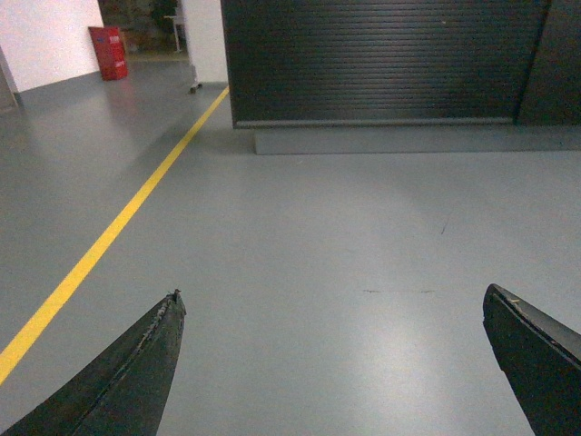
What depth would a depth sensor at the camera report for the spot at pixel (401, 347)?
Approximately 802mm.
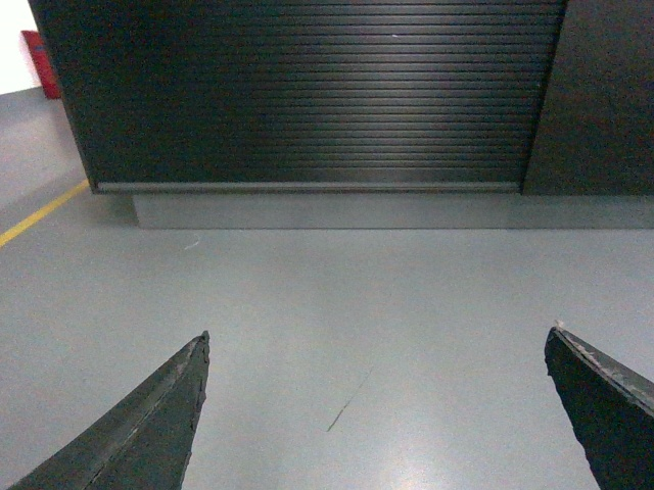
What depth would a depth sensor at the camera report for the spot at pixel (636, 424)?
Approximately 71mm.
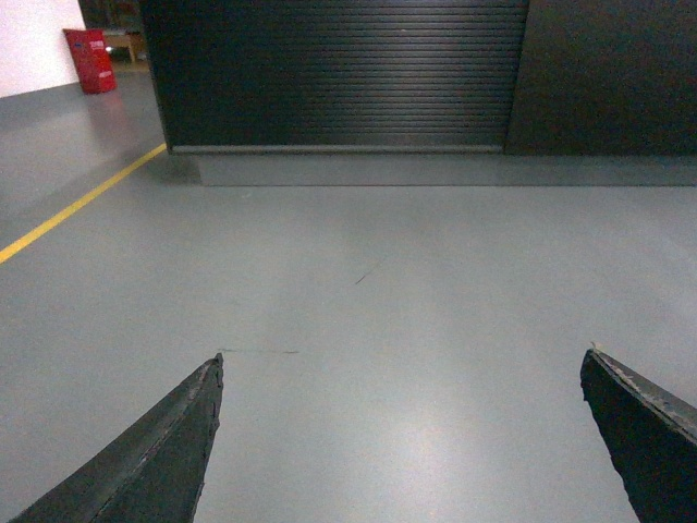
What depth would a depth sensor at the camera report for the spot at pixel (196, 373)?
Approximately 90mm.
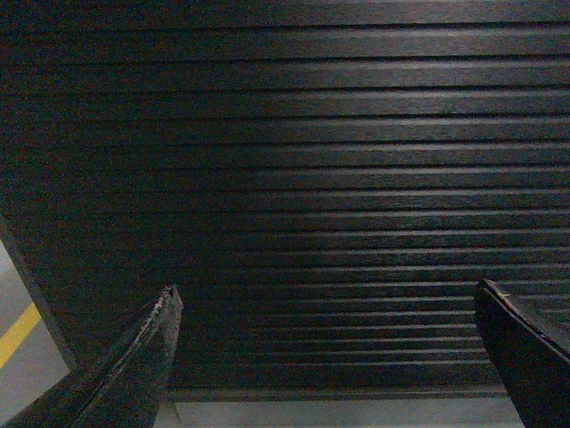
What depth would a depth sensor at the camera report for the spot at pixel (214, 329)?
Approximately 418mm.
